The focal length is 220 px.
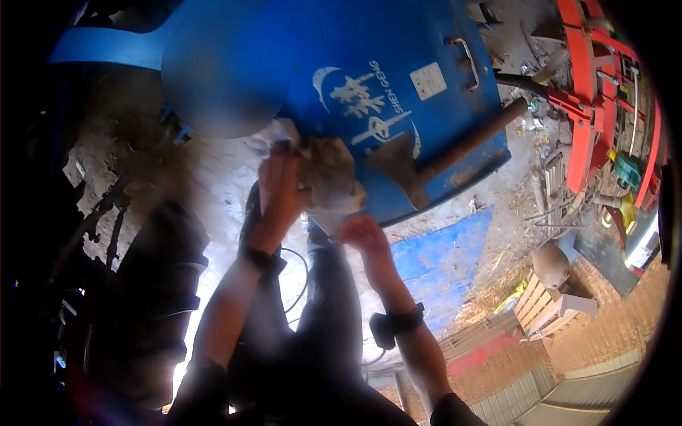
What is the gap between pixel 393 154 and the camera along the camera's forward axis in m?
0.37

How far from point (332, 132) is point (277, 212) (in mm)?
164

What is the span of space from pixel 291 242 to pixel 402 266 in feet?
2.69

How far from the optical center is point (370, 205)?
458 millimetres

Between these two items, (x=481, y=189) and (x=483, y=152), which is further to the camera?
(x=481, y=189)

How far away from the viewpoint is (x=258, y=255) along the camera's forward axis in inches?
13.02

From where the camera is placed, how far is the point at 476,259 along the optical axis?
1826 millimetres

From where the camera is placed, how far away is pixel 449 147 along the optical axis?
37.8 centimetres

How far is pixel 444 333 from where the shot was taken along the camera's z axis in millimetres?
3532

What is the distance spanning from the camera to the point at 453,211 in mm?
1301

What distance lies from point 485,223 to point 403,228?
786mm

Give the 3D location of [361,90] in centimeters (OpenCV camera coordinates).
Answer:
(2.8, -19.6, 30.8)

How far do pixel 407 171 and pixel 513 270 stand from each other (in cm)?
324.5

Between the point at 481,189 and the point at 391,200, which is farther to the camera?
the point at 481,189

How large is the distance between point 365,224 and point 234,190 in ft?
2.78

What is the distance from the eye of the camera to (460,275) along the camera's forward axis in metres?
1.95

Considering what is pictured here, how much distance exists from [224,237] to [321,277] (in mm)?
786

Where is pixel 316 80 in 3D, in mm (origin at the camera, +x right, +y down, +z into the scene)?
(-42, -209, 294)

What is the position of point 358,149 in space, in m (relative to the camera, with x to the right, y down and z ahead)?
(0.027, -0.117, 0.382)

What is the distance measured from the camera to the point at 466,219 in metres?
1.39

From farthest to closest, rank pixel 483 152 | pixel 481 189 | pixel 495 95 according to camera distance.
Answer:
pixel 481 189 > pixel 483 152 > pixel 495 95

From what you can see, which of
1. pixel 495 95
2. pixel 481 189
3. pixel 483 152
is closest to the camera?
pixel 495 95

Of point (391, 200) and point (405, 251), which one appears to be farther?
point (405, 251)
